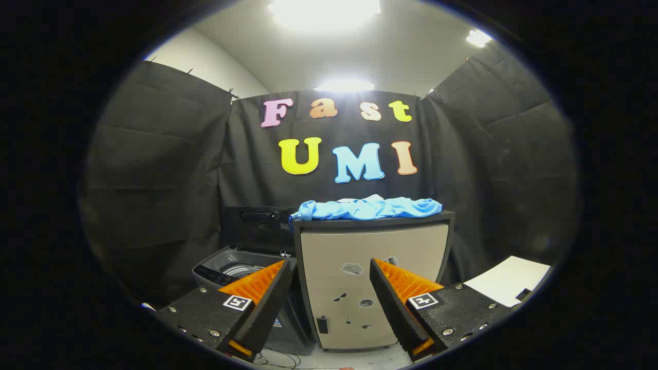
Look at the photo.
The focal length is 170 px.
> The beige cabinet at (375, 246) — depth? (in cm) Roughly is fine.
~37cm
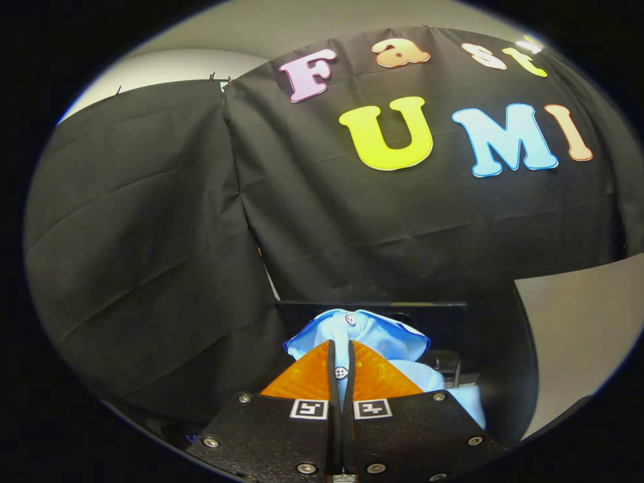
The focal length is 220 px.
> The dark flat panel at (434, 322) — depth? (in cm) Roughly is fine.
~29cm
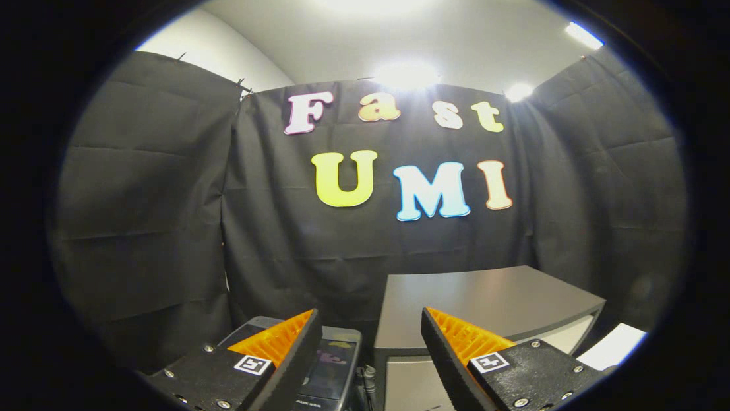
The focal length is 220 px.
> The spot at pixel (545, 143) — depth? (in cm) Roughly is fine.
~82cm
